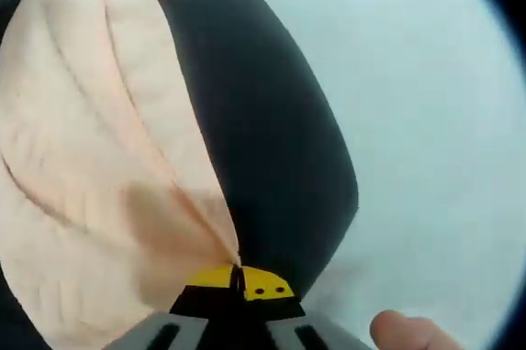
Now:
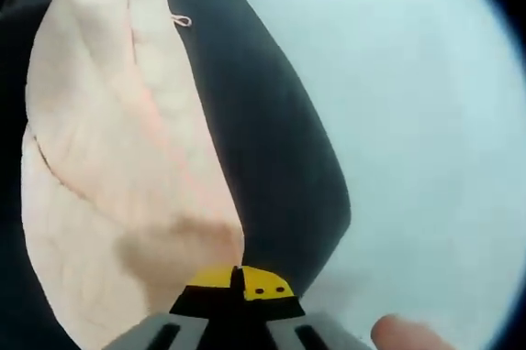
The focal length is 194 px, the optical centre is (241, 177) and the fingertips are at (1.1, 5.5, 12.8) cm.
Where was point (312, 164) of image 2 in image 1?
[318, 151]
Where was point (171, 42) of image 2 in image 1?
[151, 16]
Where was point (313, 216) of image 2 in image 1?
[317, 209]
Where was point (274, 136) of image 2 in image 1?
[276, 120]
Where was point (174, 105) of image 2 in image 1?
[153, 87]
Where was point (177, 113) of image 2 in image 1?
[155, 96]
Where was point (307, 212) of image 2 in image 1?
[310, 205]
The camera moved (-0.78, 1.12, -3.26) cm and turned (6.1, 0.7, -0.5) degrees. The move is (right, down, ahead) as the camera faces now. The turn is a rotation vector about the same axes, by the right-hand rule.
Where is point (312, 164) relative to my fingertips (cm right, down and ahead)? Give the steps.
Same point in image 1: (318, 151)
Lens distortion: small
Corrected for the turn = (318, 151) rotated by (-6.1, -0.7, 0.5) degrees = (315, 173)
Shift in y = 173 - 164 = 9 px, too small to triangulate
Depth by eye: about 32.5 cm
Right of the camera: about 12.6 cm
Down from the camera: about -2.3 cm
From the fingertips = (right, down, depth) - fingertips = (12.6, -2.3, 32.5) - (1.1, 5.5, 12.8) = (11.5, -7.8, 19.7) cm
Between the fingers? no
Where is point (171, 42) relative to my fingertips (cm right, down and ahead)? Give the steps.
Same point in image 1: (151, 16)
Lens distortion: too large to triangulate
Depth by eye: about 18.5 cm
Right of the camera: about -8.7 cm
Down from the camera: about -16.8 cm
From the fingertips = (right, down, depth) - fingertips = (-8.7, -16.8, 18.5) - (1.1, 5.5, 12.8) = (-9.8, -22.3, 5.7) cm
Between the fingers? no
